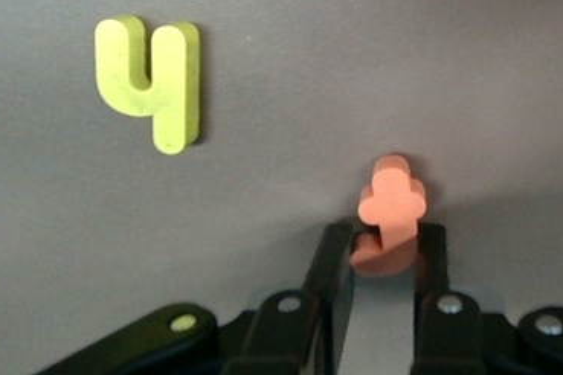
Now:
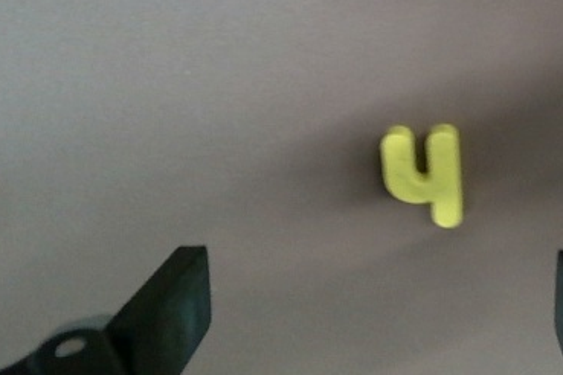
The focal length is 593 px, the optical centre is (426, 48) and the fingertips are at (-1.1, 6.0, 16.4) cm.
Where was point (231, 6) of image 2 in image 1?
out of view
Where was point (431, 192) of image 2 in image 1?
[152, 105]
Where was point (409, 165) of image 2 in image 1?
[126, 64]
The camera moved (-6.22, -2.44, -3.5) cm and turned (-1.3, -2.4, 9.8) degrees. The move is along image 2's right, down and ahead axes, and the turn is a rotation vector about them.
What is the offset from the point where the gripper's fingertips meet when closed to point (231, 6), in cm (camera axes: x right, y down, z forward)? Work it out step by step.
Same point in image 1: out of view, so can't triangulate
Depth by eye ≈ 18.4 cm
Right of the camera = (x - centre x) * depth / focal length = (231 - 426) * 18.4 / 593 = -6.1 cm
Down from the camera = (y - centre y) * depth / focal length = (6 - 48) * 18.4 / 593 = -1.3 cm
From the fingertips = (right, down, depth) - fingertips = (-6.1, -1.3, 18.4) - (-1.1, 6.0, 16.4) = (-5.0, -7.3, 2.0) cm
Between the fingers? no
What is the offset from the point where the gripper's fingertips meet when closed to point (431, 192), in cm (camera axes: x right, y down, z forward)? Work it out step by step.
Same point in image 1: (152, 105)
Lens distortion: small
With the camera's turn undone = (152, 105) rotated by (1.3, 2.4, -9.8) degrees = (194, 133)
Parallax in x = 194 - 431 = -237 px
Pixels from centre = 194 - 426 = -232 px
Depth = (focal length * move right - pixels from centre * move ahead) / parallax = (593 * (-6.22) - (-232) * (-3.5)) / (-237) = (-3688.46 - 812) / (-237) = -4500.46 / (-237) = 19.0 cm
Right of the camera = (x - centre x) * depth / focal length = (431 - 426) * 19.0 / 593 = 0.2 cm
Down from the camera = (y - centre y) * depth / focal length = (192 - 48) * 19.0 / 593 = 4.6 cm
From the fingertips = (right, down, depth) - fingertips = (0.2, 4.6, 19.0) - (-1.1, 6.0, 16.4) = (1.3, -1.4, 2.6) cm
Between the fingers? no
